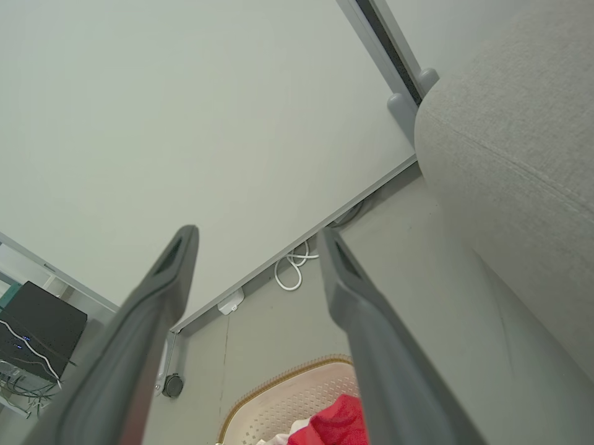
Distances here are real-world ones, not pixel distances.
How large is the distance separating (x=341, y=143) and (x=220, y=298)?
589 mm

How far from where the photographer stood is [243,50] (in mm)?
594

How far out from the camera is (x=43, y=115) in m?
0.574

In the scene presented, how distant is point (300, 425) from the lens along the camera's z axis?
1.735 ft

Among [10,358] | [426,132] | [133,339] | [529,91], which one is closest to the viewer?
[133,339]

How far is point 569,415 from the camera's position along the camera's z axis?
1.298 ft

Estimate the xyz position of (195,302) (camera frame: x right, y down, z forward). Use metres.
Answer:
(-0.321, 0.255, 0.927)

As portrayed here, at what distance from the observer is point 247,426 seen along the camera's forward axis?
0.515 meters

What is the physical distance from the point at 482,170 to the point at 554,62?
0.108 m

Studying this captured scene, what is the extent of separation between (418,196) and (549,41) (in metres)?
0.525

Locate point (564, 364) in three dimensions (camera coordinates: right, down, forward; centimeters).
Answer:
(36.2, 19.3, 43.2)

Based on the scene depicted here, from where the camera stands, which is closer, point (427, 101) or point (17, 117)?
point (427, 101)

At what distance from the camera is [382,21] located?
61.9 cm

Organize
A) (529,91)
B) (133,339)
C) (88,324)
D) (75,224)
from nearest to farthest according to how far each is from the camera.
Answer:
(133,339)
(529,91)
(75,224)
(88,324)

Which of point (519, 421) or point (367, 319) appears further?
point (519, 421)

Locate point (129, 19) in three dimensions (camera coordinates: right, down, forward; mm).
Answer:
(-317, -387, 525)

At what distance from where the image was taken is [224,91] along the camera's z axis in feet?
2.062

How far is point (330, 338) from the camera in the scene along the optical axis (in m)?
0.685

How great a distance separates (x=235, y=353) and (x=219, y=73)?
2.356 ft

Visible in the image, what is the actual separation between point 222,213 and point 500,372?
0.636 m

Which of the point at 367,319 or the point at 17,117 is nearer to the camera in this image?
the point at 367,319

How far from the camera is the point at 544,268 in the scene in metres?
0.260

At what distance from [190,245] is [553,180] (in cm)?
26.5
